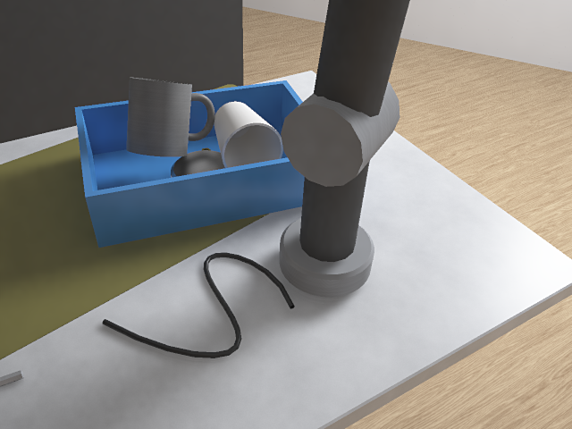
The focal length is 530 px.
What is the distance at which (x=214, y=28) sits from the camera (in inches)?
45.84

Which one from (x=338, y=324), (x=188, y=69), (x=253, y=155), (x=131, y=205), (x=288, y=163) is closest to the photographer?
(x=338, y=324)

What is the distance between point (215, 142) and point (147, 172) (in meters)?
0.117

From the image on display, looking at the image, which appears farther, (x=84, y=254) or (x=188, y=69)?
(x=188, y=69)

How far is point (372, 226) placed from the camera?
2.153ft

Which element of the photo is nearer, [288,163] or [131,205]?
[131,205]

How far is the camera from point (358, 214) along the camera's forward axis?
1.747 ft

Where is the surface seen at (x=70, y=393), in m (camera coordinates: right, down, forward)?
(-0.193, 0.160, 0.469)

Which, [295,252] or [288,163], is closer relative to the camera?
[295,252]

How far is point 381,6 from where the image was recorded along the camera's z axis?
1.244 feet

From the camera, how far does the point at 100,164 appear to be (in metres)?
0.728

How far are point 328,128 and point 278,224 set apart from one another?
0.764 feet

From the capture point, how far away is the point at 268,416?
0.460 m

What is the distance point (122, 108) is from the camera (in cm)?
71.6

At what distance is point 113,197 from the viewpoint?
1.875 ft

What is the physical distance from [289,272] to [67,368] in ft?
0.771

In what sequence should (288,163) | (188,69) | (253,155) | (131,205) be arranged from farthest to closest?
(188,69)
(253,155)
(288,163)
(131,205)

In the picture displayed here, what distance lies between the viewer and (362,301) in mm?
563

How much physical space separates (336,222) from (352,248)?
5.5 centimetres

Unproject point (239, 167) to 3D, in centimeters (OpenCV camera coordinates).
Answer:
(-5.5, -5.5, 61.1)

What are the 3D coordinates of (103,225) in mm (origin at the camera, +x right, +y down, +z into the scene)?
(-205, 13, 590)

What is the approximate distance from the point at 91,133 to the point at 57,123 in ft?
1.457

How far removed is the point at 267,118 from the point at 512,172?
1824 mm
